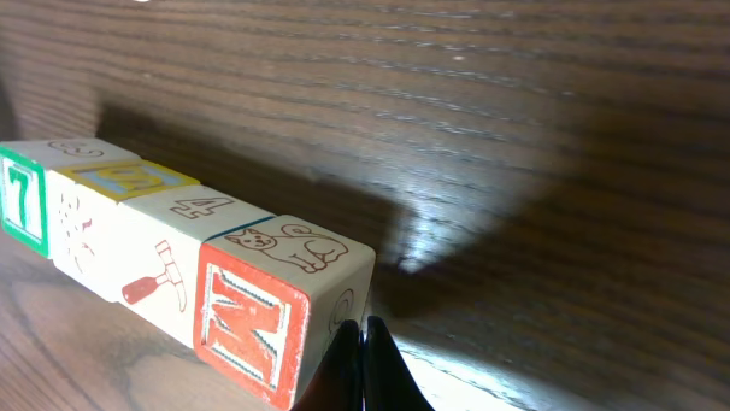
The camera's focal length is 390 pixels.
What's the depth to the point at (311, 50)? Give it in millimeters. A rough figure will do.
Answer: 96 mm
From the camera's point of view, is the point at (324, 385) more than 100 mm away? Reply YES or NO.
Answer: NO
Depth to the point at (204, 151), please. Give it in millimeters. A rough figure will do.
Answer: 119 mm
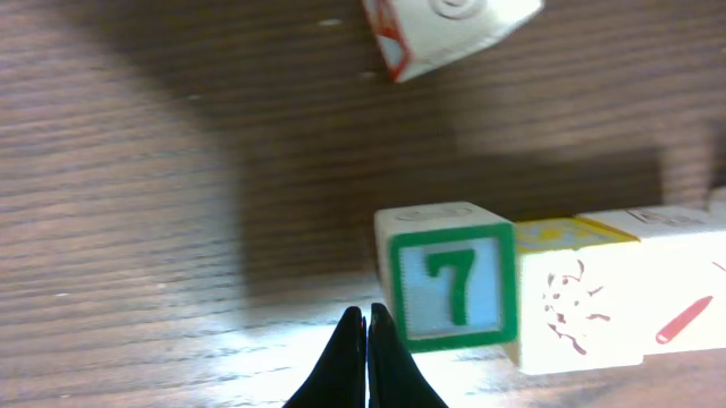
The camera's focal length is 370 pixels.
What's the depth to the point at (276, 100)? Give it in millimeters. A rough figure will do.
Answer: 107 mm
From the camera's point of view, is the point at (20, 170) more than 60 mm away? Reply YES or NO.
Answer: YES
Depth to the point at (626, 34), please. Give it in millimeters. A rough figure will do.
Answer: 107 mm
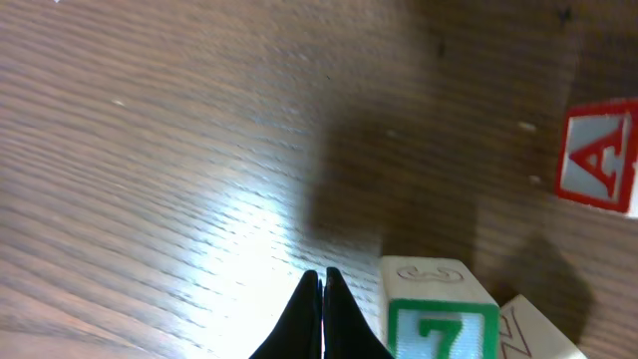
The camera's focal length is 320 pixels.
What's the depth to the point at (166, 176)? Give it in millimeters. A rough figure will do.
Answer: 122 mm
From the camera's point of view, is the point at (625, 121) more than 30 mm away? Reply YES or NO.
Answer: YES
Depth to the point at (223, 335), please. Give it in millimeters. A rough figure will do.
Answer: 129 mm
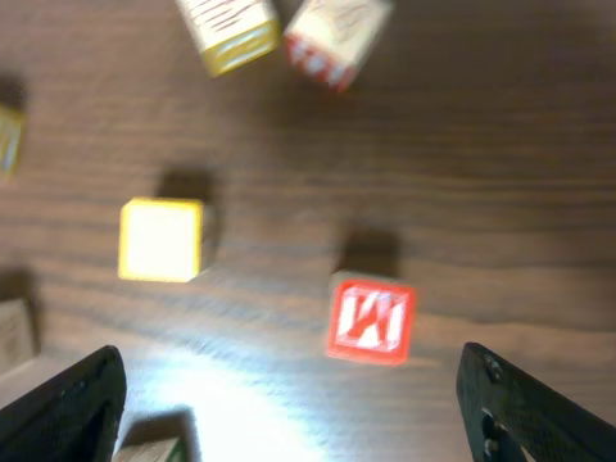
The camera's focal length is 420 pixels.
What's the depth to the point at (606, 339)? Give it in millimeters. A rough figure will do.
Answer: 201 mm
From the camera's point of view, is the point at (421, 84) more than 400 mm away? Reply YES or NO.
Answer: NO
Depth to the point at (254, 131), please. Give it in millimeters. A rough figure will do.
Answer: 194 mm
